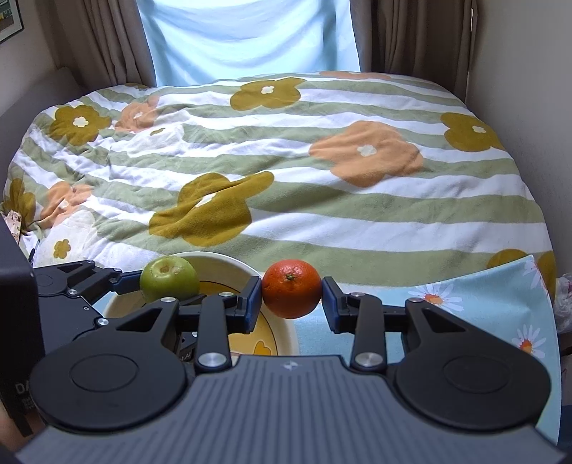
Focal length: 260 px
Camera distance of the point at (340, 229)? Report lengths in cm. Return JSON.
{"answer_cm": 51.1}
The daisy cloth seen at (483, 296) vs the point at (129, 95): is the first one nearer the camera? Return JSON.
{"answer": true}
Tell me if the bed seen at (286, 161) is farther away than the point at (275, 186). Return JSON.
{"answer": true}
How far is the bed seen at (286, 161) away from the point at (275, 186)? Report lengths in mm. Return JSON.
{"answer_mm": 121}
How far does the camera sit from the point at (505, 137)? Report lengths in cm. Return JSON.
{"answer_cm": 73.3}
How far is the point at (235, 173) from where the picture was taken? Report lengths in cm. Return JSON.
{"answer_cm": 65.6}
